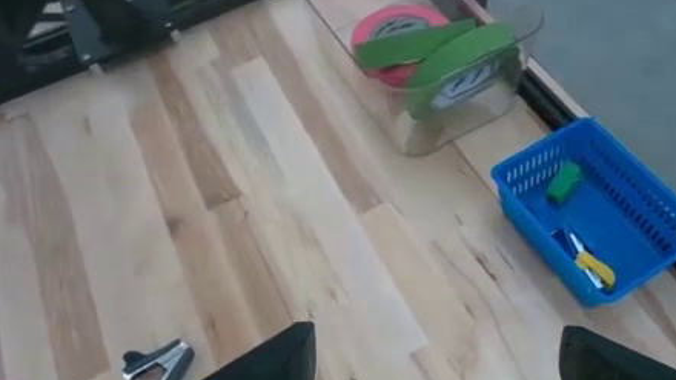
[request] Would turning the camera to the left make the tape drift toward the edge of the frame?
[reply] yes
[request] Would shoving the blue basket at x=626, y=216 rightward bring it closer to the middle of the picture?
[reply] no
